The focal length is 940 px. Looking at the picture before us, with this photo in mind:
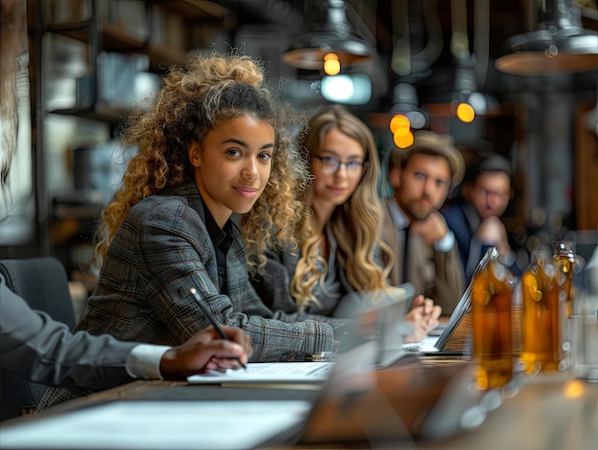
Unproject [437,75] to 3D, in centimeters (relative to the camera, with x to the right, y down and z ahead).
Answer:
(122, -132, 834)

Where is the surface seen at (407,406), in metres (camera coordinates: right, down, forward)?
(0.14, 0.23, 1.18)

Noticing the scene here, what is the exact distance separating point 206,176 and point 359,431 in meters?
1.26

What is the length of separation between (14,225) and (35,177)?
0.84 feet

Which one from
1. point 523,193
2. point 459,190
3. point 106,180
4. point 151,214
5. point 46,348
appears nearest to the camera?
point 46,348

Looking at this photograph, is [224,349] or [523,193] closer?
[224,349]

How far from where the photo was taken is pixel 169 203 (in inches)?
85.1

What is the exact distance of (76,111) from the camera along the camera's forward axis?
4.91m

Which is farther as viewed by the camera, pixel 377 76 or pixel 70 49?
pixel 377 76

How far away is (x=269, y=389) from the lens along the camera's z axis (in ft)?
5.01

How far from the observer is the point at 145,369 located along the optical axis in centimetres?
167

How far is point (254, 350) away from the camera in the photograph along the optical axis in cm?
203

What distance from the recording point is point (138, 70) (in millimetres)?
5457

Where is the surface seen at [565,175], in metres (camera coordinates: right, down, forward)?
(2.97, -0.55, 10.52)

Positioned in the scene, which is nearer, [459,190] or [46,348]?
[46,348]

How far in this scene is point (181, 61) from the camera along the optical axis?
5859 millimetres

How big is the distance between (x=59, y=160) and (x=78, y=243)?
19.0 inches

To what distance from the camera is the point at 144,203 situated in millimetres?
2193

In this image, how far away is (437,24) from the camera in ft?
32.5

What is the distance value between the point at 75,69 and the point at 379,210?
270 centimetres

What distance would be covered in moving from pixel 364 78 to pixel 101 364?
912 centimetres

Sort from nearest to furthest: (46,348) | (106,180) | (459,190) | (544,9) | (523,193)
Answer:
(46,348) → (544,9) → (106,180) → (459,190) → (523,193)

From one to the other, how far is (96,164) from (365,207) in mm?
2405
